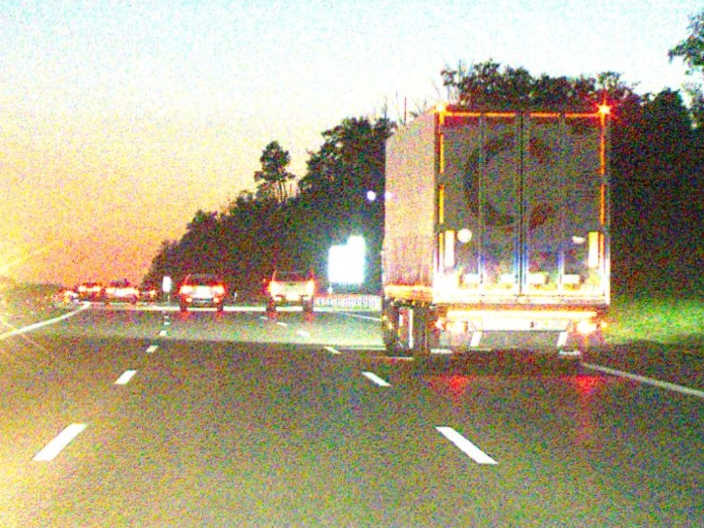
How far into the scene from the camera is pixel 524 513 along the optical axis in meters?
20.8

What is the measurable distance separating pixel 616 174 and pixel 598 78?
55.2 inches

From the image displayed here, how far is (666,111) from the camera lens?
156ft

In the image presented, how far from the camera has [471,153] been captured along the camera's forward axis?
4762 cm

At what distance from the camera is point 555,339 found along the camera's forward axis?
48076mm

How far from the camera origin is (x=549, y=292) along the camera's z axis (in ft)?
158

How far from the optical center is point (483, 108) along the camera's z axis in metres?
48.0

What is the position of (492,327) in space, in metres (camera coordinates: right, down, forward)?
(2.03, 0.92, 48.14)

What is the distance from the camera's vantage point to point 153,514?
20431 mm

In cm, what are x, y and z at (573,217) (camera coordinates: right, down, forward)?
(319, -67, 4806)

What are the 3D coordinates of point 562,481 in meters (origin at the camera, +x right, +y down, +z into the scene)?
(1.54, 1.59, 24.34)

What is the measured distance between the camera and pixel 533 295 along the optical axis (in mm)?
48107

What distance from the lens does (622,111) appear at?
158ft

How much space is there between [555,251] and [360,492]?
25534 millimetres
